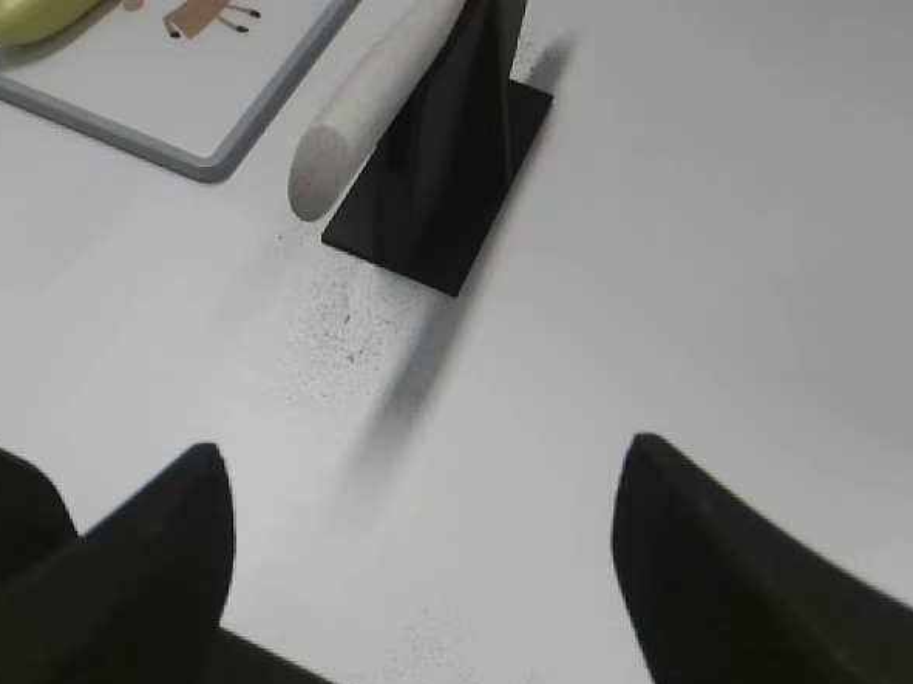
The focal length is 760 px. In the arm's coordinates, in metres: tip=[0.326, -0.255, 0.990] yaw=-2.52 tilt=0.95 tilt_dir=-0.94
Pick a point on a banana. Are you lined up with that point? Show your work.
Banana: at (3, 22)
Where the gripper would land, going straight down: (429, 671)
Gap right in the picture ≈ -0.220 m
Gap up in the picture ≈ 0.314 m
Picture right, in the arm's axes = (cos(yaw), sin(yaw)) = (cos(-2.52), sin(-2.52)) = (-0.813, -0.582)
Picture up, in the arm's axes = (-sin(yaw), cos(yaw)) = (0.582, -0.813)
Move = gap right × picture right + gap up × picture up = -0.220 × (-0.813, -0.582) + 0.314 × (0.582, -0.813) = (0.362, -0.127) m
Target = tip + move = (0.326, -0.255) + (0.362, -0.127) = (0.688, -0.382) m
Distance to move = √(0.362² + (-0.127)²) = 0.384 m
Lined up (within 0.02 m)? 0.384 ≥ 0.02, so no
